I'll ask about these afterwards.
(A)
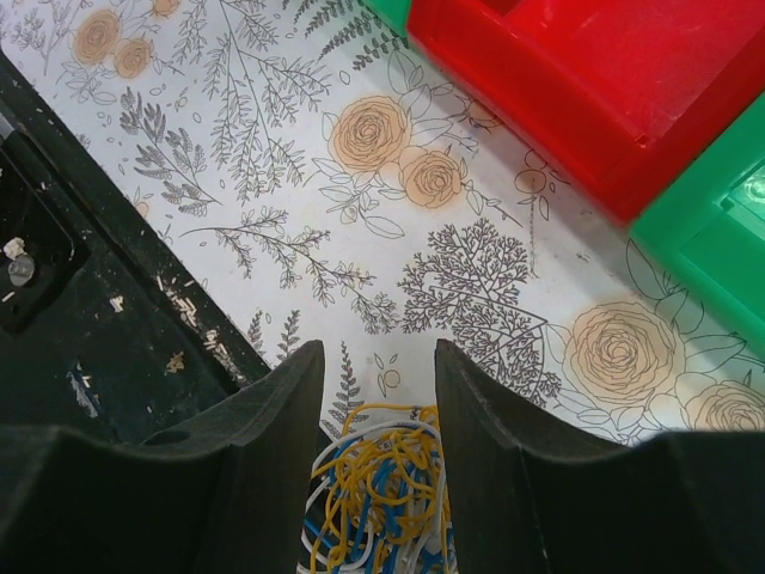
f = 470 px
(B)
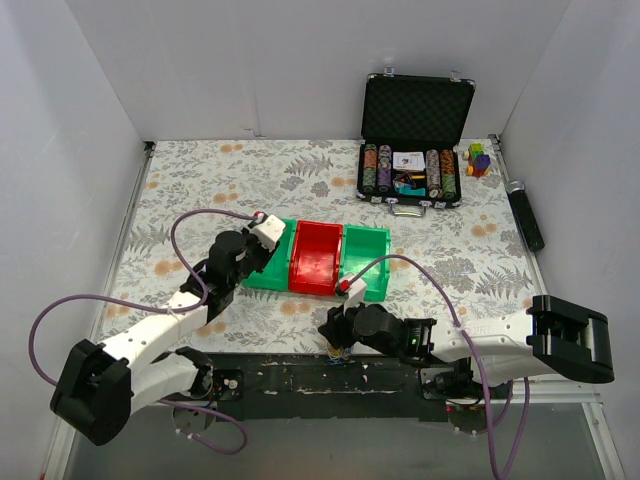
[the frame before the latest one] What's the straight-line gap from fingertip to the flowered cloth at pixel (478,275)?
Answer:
6.9 cm
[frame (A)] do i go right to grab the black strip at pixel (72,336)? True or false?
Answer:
false
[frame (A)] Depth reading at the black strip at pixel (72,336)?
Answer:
26.6 cm
